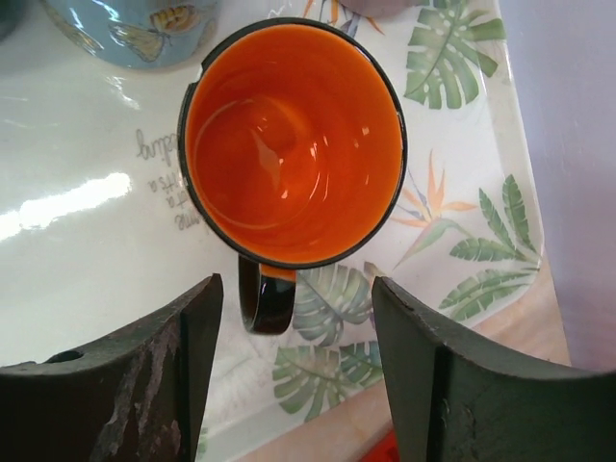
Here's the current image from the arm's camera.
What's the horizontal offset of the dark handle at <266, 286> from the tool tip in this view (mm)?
Left 12 millimetres
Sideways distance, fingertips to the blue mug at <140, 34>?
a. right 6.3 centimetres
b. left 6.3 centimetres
b
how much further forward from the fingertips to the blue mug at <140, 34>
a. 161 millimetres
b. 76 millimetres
b
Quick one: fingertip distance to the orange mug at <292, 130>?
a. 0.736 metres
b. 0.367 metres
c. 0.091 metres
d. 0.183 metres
c
